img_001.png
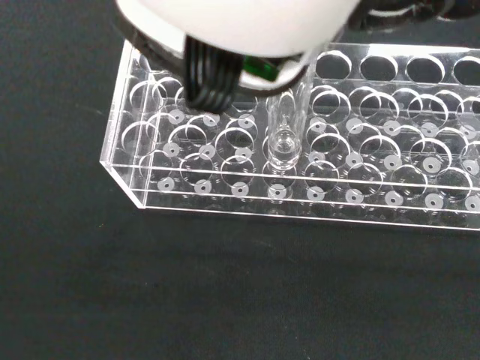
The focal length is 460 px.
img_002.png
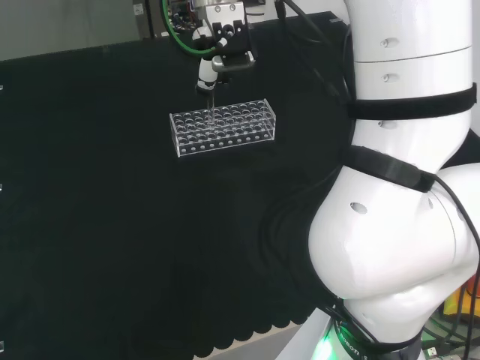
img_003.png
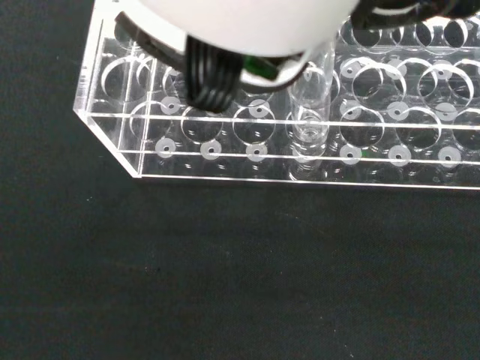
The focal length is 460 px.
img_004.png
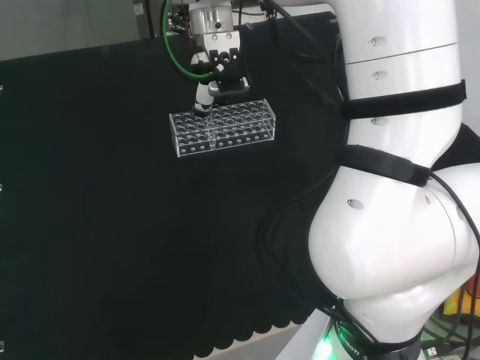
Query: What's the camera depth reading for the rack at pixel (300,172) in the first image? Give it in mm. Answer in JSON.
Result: {"result_mm": 288}
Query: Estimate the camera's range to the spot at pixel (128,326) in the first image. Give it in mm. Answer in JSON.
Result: {"result_mm": 265}
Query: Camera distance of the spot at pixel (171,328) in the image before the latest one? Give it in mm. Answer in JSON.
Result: {"result_mm": 213}
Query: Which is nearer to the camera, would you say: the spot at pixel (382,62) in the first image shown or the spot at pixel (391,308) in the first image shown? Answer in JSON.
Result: {"result": "spot at pixel (391,308) in the first image shown"}
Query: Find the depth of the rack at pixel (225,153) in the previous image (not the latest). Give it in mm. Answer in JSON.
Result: {"result_mm": 237}
